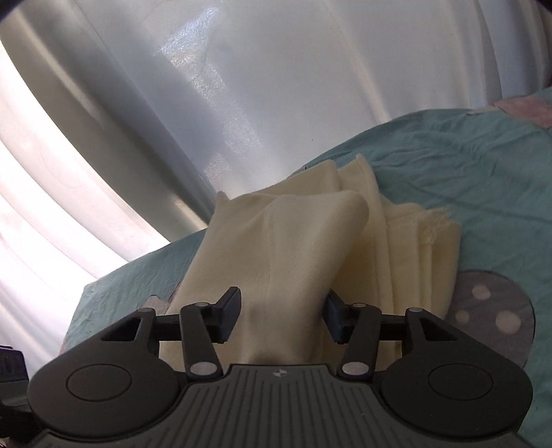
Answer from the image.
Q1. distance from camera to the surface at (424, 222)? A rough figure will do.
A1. The depth is 17 centimetres.

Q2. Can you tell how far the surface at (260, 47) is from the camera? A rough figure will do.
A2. Roughly 30 centimetres.

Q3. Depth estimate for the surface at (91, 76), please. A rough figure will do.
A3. Close to 28 centimetres.

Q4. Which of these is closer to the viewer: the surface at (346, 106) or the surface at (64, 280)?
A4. It's the surface at (346, 106).

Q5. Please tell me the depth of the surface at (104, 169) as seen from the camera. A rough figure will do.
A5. Approximately 38 centimetres.

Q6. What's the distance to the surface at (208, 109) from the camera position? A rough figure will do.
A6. About 37 centimetres.

